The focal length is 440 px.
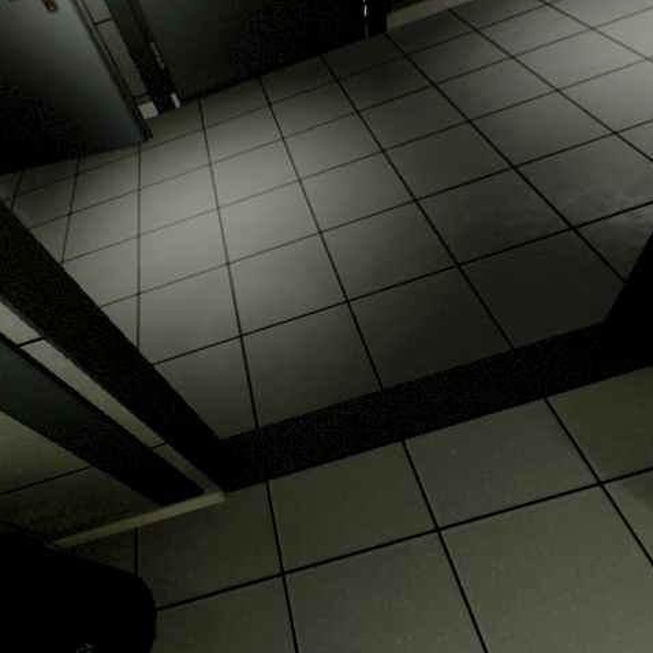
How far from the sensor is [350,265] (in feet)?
6.88

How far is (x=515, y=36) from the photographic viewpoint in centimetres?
311

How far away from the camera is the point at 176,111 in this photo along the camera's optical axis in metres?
3.49

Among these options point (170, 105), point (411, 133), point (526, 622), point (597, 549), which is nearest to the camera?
point (526, 622)

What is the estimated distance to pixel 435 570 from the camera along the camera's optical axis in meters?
1.26

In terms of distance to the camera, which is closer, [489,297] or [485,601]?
[485,601]

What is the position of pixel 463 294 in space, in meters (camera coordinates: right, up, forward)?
(0.56, 0.12, 1.87)

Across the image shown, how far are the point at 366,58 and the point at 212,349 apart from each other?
262cm

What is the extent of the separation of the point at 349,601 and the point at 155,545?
692 millimetres

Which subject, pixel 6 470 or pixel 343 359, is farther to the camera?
pixel 343 359

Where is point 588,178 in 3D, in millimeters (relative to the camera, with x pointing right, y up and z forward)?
(1191, 668, 2164)

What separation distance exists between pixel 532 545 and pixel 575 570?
0.12m

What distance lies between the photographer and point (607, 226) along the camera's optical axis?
1964 mm

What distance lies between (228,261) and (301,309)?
1.83 feet

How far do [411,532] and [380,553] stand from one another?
0.12 meters

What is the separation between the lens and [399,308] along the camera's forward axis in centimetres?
189

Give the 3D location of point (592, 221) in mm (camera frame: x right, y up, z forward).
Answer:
(1122, 434, 1994)

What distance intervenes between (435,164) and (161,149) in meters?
1.94

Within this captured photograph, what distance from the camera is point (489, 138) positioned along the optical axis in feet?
8.17

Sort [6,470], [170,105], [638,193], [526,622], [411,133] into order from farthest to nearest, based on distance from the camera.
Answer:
[170,105] > [411,133] > [638,193] > [526,622] > [6,470]

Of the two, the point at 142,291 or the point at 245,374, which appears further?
the point at 142,291

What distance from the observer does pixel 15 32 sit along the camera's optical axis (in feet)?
8.67

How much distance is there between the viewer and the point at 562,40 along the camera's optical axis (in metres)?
2.96
